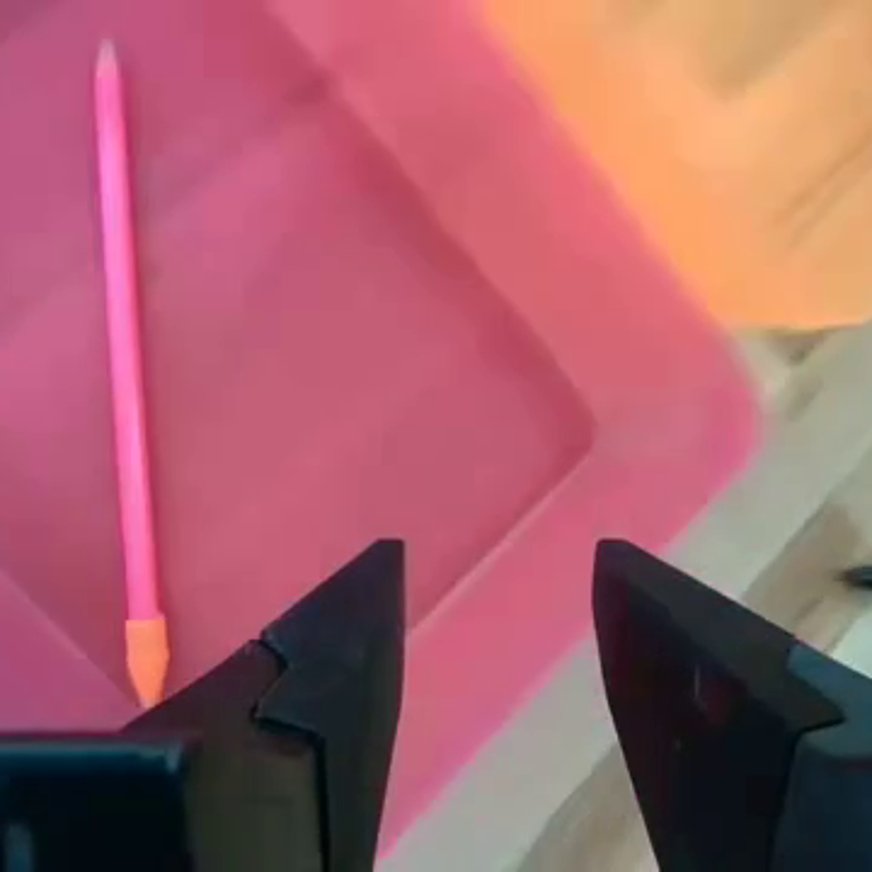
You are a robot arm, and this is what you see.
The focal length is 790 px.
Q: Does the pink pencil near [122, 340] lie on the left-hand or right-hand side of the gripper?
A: Left.
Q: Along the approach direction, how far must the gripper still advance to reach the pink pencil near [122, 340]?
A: 122 mm.
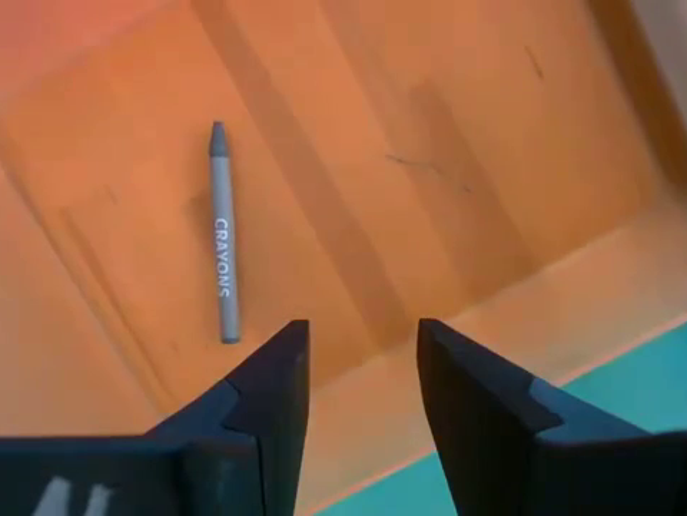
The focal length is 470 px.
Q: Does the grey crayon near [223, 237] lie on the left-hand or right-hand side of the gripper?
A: Left.
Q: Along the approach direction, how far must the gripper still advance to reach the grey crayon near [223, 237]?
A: 81 mm.
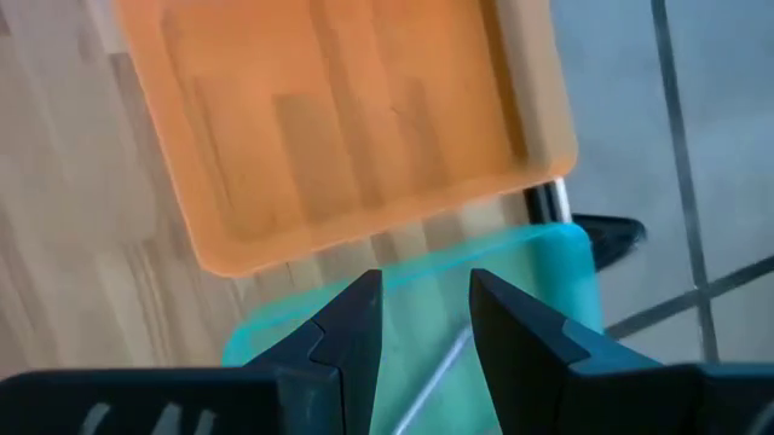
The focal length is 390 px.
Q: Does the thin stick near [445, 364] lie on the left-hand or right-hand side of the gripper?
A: Right.
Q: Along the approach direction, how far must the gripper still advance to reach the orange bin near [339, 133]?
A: 202 mm.
